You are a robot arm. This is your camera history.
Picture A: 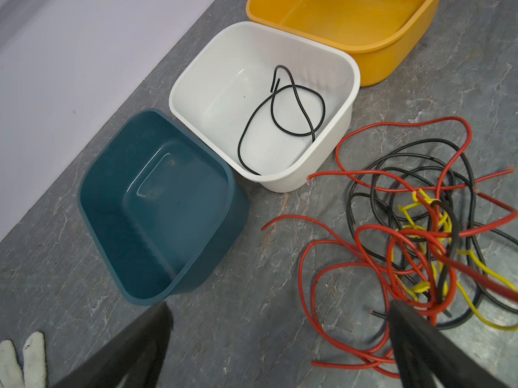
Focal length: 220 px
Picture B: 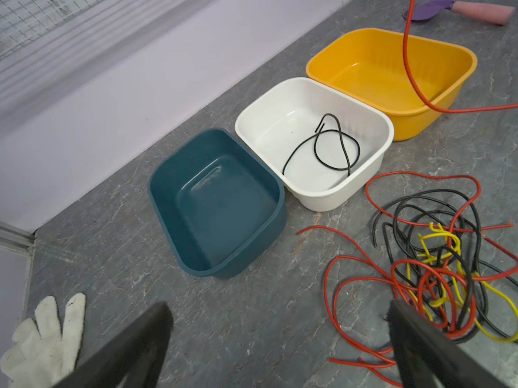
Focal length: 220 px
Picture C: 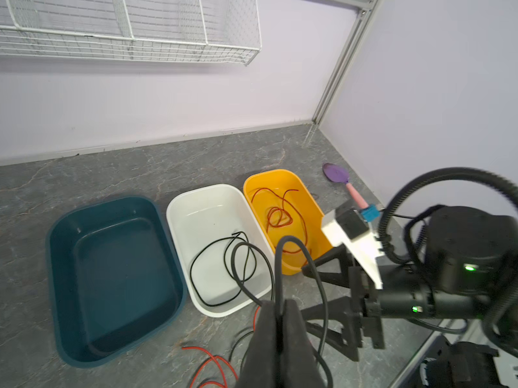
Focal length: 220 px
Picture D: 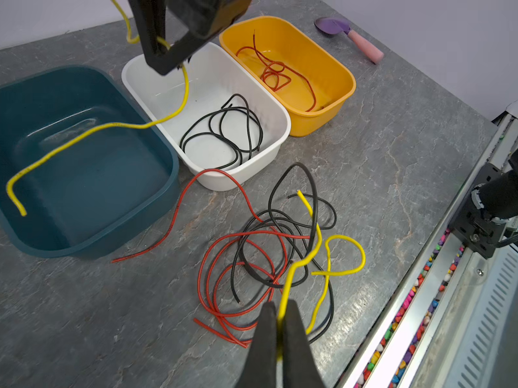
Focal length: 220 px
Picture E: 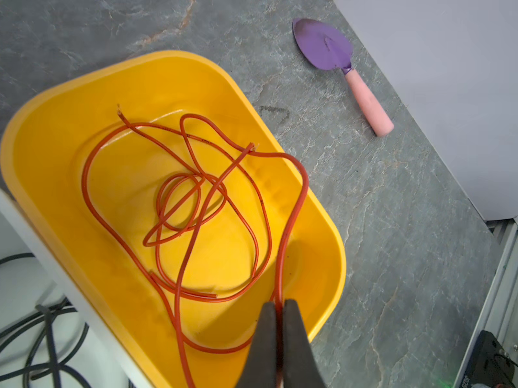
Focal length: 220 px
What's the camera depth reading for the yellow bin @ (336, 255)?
7.6 inches
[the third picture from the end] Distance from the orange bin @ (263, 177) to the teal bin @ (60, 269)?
16.1 inches
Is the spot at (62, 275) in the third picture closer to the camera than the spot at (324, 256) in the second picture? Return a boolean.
false
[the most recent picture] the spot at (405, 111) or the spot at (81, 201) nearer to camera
the spot at (81, 201)
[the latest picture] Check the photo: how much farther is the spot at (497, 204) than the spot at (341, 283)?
7.6 inches
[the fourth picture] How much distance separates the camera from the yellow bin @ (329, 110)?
13.9 inches
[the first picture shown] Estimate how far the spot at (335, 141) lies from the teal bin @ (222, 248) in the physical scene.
6.7 inches
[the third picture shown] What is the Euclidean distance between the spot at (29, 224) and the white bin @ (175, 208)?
10.2 inches
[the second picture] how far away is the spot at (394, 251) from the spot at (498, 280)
3.8 inches
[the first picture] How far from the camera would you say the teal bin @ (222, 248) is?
9.9 inches
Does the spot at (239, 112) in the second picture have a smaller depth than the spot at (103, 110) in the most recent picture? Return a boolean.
false
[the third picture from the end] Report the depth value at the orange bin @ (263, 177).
22.3 inches
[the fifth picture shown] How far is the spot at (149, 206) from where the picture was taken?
8.4 inches
